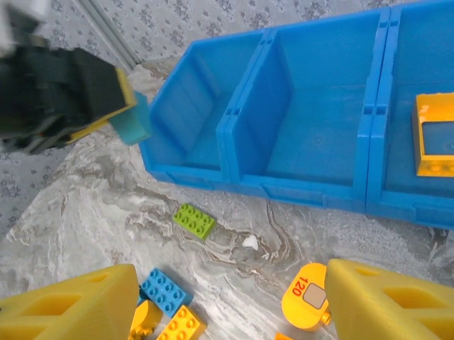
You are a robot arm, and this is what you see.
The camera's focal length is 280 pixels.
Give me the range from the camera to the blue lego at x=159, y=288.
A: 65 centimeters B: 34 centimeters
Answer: B
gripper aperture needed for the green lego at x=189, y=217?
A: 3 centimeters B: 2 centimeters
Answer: A
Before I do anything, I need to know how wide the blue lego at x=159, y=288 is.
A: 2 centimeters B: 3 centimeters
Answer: B
